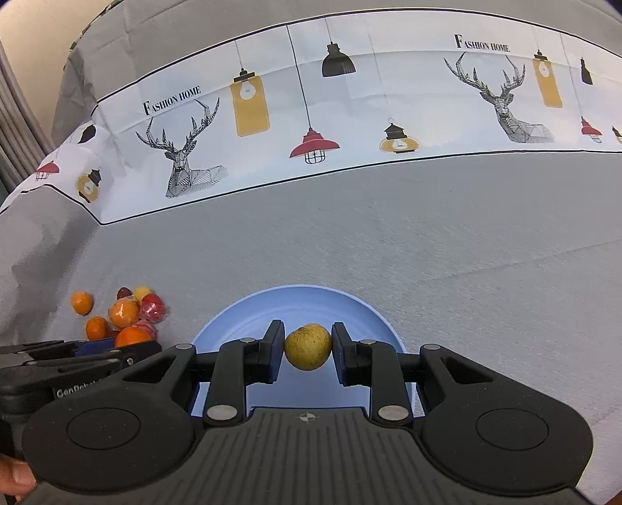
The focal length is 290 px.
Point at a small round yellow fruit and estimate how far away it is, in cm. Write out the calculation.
Position in the image: (307, 346)
Opposite edges: (287, 358), (330, 337)
Apparent size = sqrt((330 - 287)^2 + (358 - 337)^2) = 48 px
True size: about 2.2 cm
Distance from the camera = focal length * true size / apparent size = 290 * 2.2 / 48 = 13.3 cm
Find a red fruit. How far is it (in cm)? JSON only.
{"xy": [152, 305], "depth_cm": 29.6}
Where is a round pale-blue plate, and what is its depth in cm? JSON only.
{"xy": [299, 305], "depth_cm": 26.6}
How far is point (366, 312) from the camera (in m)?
0.24
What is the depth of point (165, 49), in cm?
40.1
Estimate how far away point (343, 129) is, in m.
0.45
